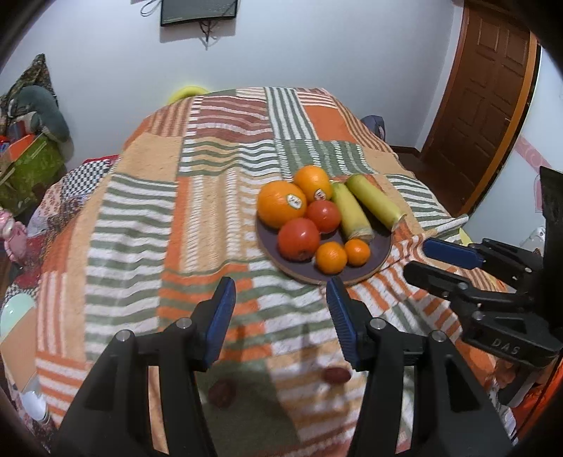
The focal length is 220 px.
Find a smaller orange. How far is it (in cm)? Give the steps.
Location: (358, 252)
Opposite edges: (354, 238), (361, 265)
Span in pixels = sqrt((361 - 354)^2 + (265 - 238)^2) = 28 px
Physical span ≈ 3.4 cm
Distance = focal length * physical span / span in pixels = 220 * 3.4 / 28 = 26.7 cm
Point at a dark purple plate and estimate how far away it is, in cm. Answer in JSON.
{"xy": [303, 272], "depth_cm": 24.1}
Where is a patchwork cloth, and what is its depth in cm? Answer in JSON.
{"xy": [167, 224], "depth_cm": 28.9}
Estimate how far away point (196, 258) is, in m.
0.255
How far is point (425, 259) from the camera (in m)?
0.280
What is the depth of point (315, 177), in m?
0.290
